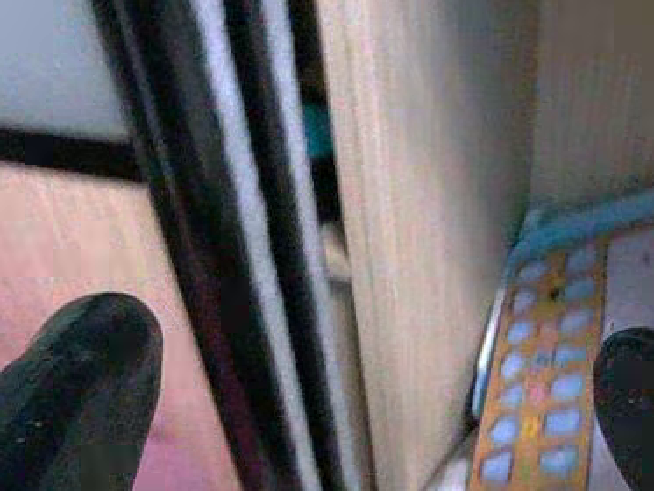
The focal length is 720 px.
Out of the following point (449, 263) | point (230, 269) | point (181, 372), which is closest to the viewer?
point (230, 269)

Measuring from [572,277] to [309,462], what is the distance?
0.388 metres

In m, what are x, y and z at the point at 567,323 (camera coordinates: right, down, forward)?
(0.216, 0.070, 0.635)

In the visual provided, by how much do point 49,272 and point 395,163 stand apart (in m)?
0.199

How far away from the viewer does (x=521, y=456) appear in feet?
1.852

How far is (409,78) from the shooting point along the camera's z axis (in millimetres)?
421

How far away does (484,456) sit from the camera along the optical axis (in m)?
0.585

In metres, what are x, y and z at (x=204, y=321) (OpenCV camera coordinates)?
(-0.054, 0.034, 0.317)

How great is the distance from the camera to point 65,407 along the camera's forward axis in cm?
6.9

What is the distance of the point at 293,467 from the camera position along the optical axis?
367mm

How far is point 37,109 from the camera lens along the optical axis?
0.974 feet

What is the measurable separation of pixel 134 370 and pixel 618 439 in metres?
0.064

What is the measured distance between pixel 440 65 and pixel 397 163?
0.256 feet

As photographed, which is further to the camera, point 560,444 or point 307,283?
point 560,444

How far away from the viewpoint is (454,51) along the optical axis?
47.4cm

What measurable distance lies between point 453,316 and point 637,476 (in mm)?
498

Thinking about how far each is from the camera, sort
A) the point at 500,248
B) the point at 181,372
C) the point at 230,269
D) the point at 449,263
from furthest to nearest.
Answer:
the point at 500,248 → the point at 449,263 → the point at 181,372 → the point at 230,269

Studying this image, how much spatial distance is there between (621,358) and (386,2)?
1.051 ft

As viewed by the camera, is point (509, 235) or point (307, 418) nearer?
point (307, 418)

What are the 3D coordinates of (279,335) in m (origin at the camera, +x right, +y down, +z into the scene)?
(-0.021, 0.041, 0.325)

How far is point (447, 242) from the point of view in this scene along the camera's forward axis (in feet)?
1.761

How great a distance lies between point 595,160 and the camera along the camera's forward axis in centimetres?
70.2

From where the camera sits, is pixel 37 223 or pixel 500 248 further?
pixel 500 248
